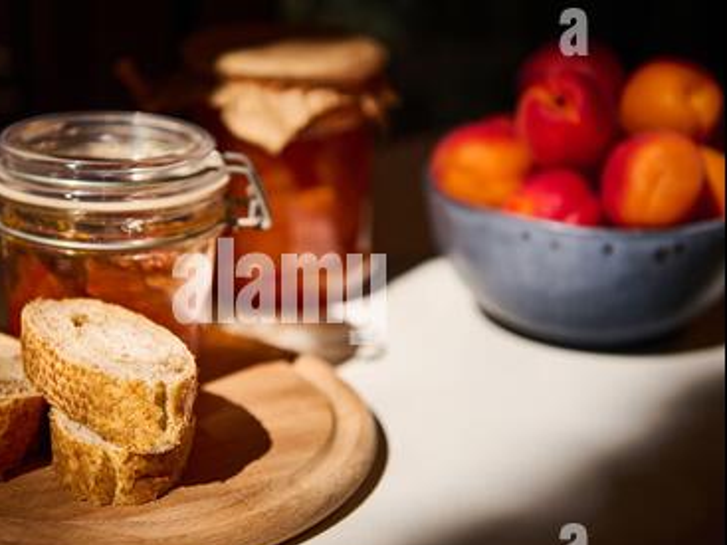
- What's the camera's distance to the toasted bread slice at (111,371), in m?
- 0.707 m.
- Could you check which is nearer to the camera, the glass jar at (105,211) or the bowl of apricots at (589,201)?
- The glass jar.
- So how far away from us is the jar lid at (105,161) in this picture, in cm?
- 75.4 cm.
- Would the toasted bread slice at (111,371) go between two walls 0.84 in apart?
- No.
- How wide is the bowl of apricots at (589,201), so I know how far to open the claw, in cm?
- 15.5 cm.
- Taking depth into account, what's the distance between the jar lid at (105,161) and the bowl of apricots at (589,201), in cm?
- 25.7 cm.
